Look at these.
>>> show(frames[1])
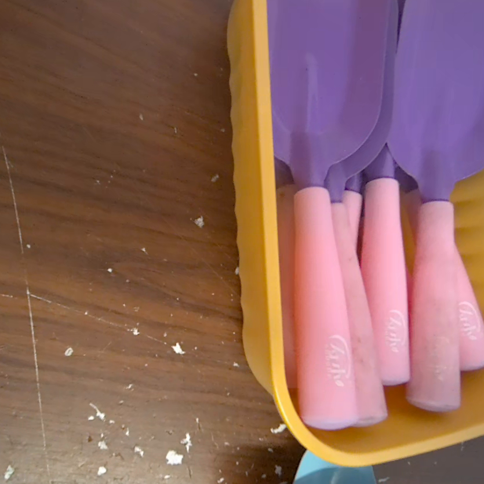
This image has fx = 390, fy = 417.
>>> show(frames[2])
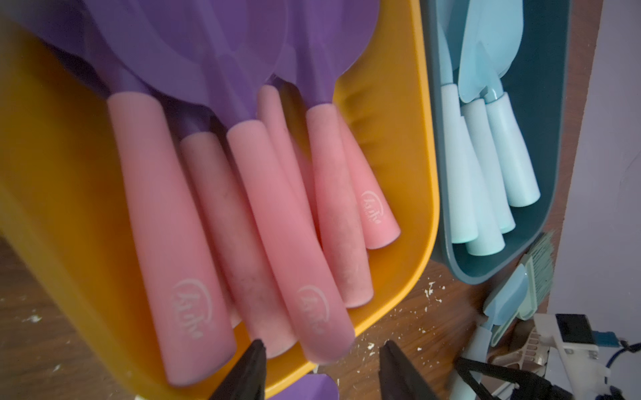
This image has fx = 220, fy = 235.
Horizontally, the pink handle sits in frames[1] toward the right.
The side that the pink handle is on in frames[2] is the left.
